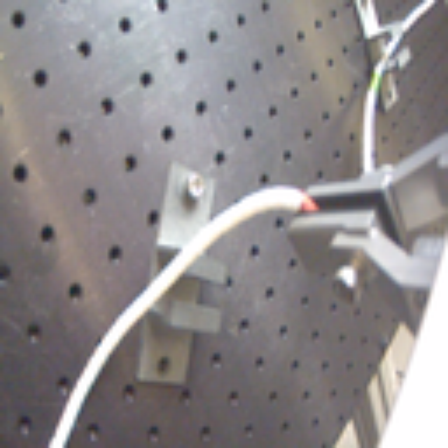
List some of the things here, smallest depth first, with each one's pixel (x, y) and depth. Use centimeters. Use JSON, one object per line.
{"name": "gray metal bracket", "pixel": [166, 337], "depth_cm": 19.1}
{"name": "silver screw", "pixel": [194, 183], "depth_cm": 19.7}
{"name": "gray metal bracket", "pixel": [376, 33], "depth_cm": 30.0}

